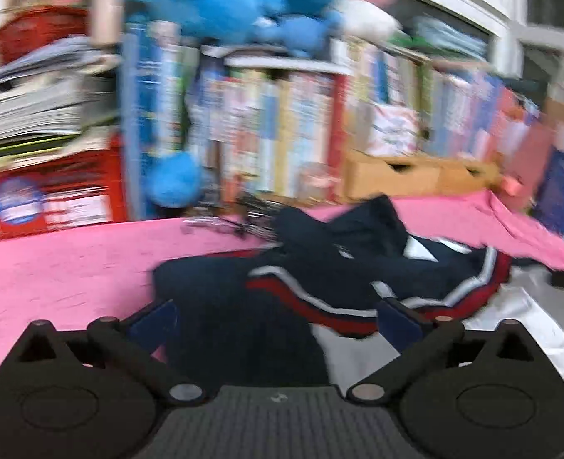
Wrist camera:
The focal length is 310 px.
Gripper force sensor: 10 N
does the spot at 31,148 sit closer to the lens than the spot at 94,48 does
yes
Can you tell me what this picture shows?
A dark garment with red and white stripes lies crumpled on a pink surface in front of a black gripper, with rows of books and some blue plush toys behind it.
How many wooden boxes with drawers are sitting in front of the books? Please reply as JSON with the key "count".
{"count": 1}
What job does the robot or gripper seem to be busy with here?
It seems to be handling or folding clothes.
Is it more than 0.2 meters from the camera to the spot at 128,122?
yes
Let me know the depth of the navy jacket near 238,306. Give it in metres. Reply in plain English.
I'd say 0.252 meters.
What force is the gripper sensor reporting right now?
10 N
